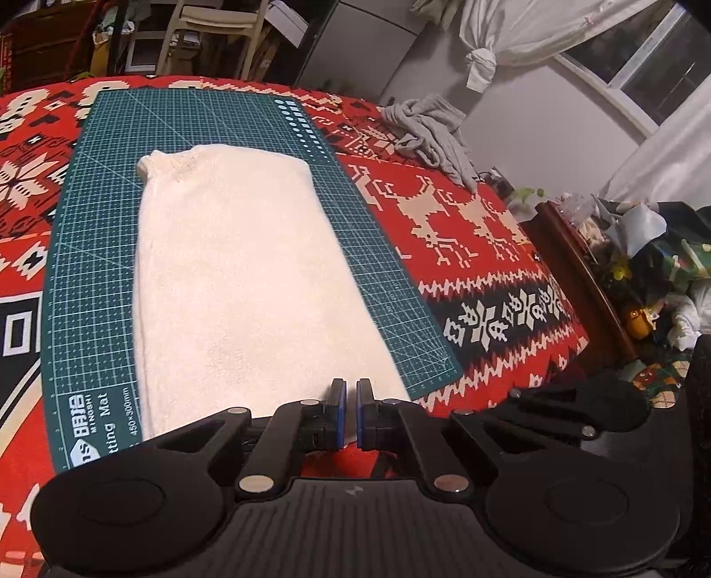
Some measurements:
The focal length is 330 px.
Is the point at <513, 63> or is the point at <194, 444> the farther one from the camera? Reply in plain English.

It would be the point at <513, 63>.

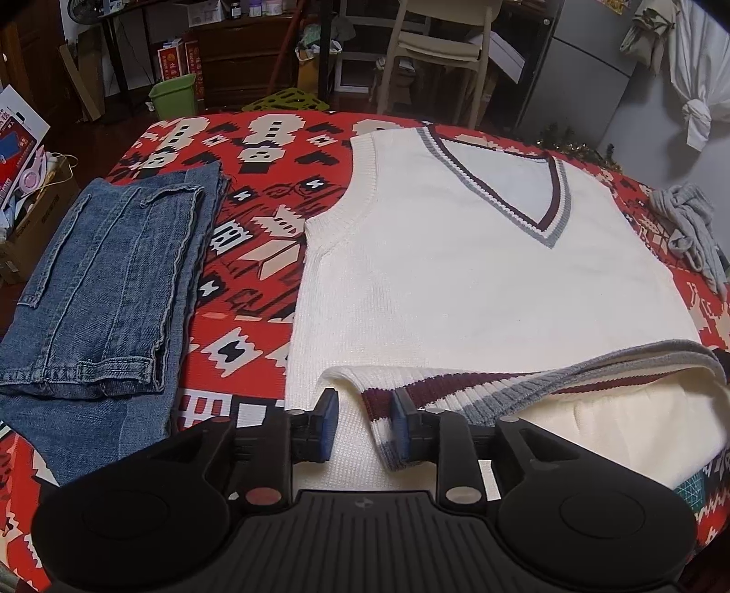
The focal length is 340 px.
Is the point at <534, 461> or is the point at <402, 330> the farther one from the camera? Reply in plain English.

It would be the point at <402, 330>.

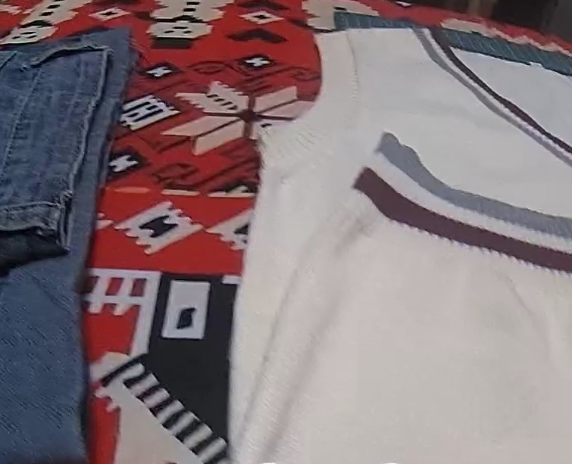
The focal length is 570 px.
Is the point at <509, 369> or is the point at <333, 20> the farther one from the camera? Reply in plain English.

It would be the point at <333, 20>.

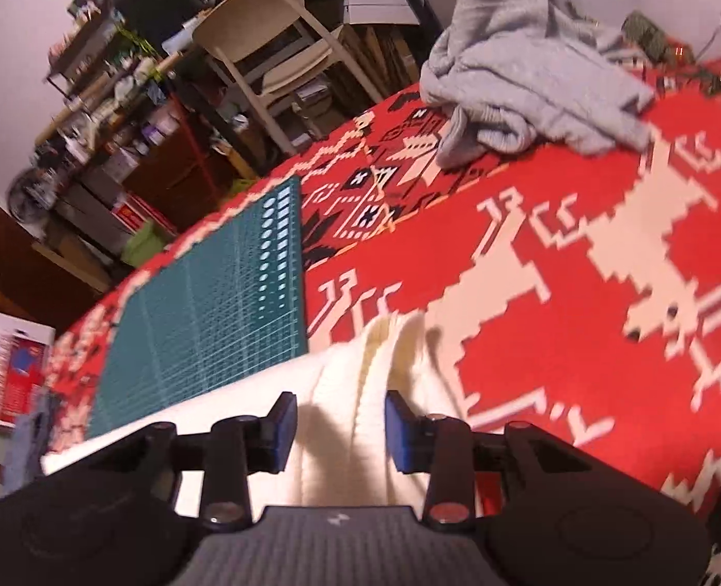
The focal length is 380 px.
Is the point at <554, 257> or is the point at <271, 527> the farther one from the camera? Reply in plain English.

It would be the point at <554, 257>.

